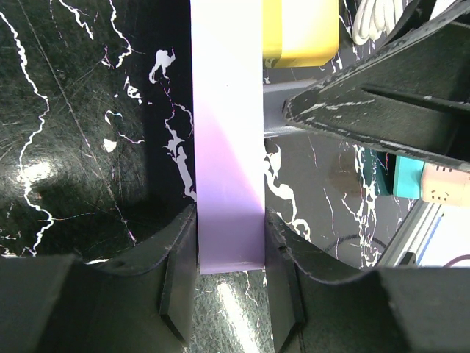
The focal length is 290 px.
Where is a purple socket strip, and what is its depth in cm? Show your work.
Pixel: (228, 26)
Edge pixels: (194, 137), (262, 135)
Span in the image = √((262 - 194)² + (137 - 135)²) = 68 px
True span ≈ 3.0 cm
Depth = focal length · true span / span in the image = 290 · 3.0 / 68 = 12.8 cm
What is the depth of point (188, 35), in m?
0.17
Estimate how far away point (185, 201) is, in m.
0.17
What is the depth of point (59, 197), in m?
0.12
